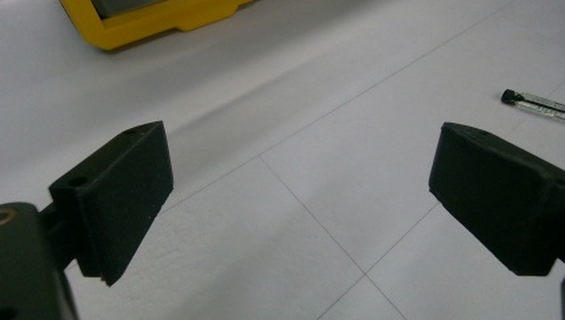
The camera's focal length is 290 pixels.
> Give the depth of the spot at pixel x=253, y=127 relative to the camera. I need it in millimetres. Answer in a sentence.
I'd estimate 200mm.
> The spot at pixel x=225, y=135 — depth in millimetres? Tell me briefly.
Estimated at 194mm.
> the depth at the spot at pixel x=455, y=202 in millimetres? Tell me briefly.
Looks like 83mm.
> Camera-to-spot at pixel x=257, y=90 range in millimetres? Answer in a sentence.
That's 221mm.
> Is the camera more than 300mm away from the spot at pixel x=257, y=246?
no
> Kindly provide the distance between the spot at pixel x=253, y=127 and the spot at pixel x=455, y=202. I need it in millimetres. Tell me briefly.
Best guess: 140mm.
